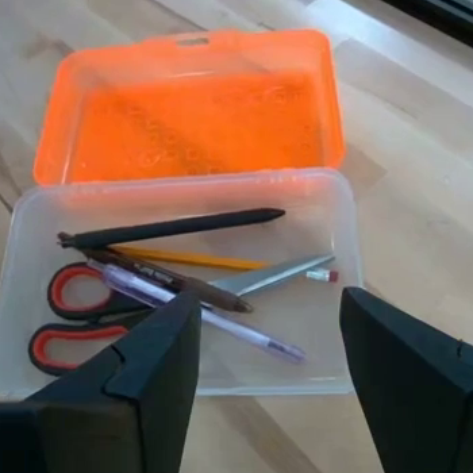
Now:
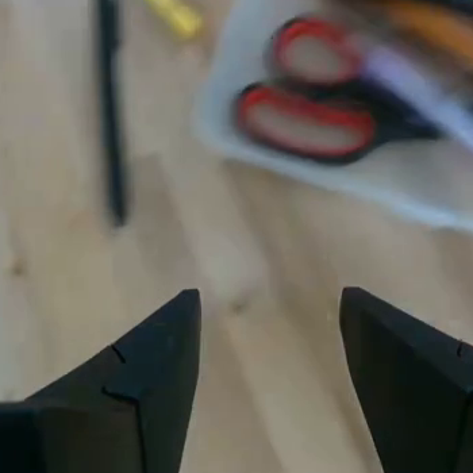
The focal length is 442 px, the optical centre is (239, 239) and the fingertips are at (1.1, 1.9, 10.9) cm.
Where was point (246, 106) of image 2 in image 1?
[41, 346]
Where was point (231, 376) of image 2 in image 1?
out of view
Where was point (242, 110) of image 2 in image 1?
[38, 351]
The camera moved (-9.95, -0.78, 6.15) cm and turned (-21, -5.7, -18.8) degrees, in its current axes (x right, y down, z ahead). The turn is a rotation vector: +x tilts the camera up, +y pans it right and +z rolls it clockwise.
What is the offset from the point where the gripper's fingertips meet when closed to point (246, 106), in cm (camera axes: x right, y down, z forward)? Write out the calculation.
In image 1: (41, 346)
Lens distortion: small
With the camera's turn undone = (41, 346) rotated by (21, 5.7, 18.8) degrees = (94, 123)
Disparity in x = 94 - 246 = -152 px
Pixels from centre = 94 - 239 = -145 px
Depth = (focal length * move right - pixels from centre * move ahead) / disparity = (442 * (-9.95) - (-145) * 6.15) / (-152) = (-4397.9 - (-891.75)) / (-152) = -3506.15 / (-152) = 23.1 cm
Right of the camera = (x - centre x) * depth / focal length = (246 - 239) * 23.1 / 442 = 0.4 cm
Down from the camera = (y - centre y) * depth / focal length = (106 - 239) * 23.1 / 442 = -7.0 cm
Offset = (right, down, depth) - fingertips = (0.4, -7.0, 23.1) - (1.1, 1.9, 10.9) = (-0.7, -8.9, 12.2) cm
Would closing now pinch that exact spot? no
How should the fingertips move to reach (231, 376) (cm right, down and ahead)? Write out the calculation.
In image 1: out of view, so can't triangulate
Depth ≈ 21.6 cm
Right of the camera = (x - centre x) * depth / focal length = (231 - 239) * 21.6 / 442 = -0.4 cm
Down from the camera = (y - centre y) * depth / focal length = (376 - 239) * 21.6 / 442 = 6.7 cm
Offset = (right, down, depth) - fingertips = (-0.4, 6.7, 21.6) - (1.1, 1.9, 10.9) = (-1.5, 4.8, 10.7) cm
Would closing now pinch that exact spot? no
